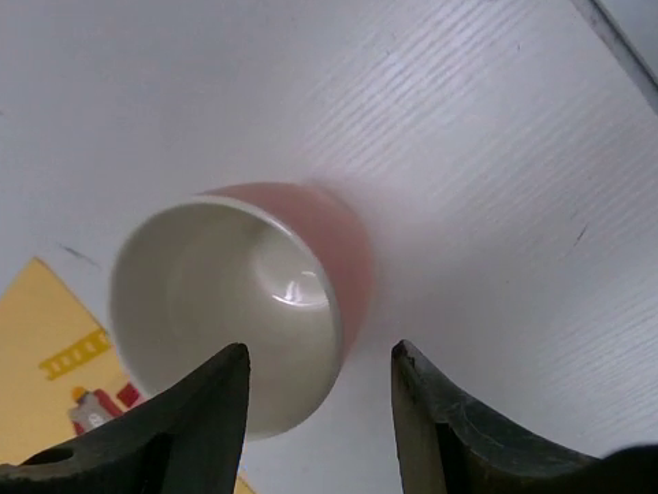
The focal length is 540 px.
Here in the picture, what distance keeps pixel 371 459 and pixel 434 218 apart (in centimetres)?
13.4

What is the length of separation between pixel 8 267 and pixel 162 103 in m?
0.140

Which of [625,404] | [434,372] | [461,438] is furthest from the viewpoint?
[625,404]

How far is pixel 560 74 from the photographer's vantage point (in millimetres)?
233

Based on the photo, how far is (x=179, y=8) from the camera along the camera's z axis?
26.6cm

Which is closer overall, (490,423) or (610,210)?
(490,423)

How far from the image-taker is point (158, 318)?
0.644 feet

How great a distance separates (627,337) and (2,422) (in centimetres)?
36.9

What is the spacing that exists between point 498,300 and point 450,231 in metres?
0.040

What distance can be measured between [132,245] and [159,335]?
0.038m

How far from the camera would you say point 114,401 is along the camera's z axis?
12.46 inches

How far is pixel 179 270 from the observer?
20.6cm

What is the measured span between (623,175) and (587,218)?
0.023 meters

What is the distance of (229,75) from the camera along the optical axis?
0.874ft

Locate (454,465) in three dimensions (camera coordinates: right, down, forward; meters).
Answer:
(0.017, 0.029, 0.071)

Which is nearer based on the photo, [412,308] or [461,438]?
[461,438]

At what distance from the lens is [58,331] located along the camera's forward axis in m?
0.317

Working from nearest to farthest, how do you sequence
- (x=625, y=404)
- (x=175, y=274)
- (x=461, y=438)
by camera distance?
1. (x=461, y=438)
2. (x=175, y=274)
3. (x=625, y=404)

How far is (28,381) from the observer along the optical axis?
12.97 inches

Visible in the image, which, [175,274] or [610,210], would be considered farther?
[610,210]

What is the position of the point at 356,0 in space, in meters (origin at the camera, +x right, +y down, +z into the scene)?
(0.012, -0.109, 0.247)

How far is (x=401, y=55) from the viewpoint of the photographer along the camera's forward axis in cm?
24.7

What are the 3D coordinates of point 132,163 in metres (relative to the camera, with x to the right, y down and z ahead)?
(-0.103, -0.043, 0.286)
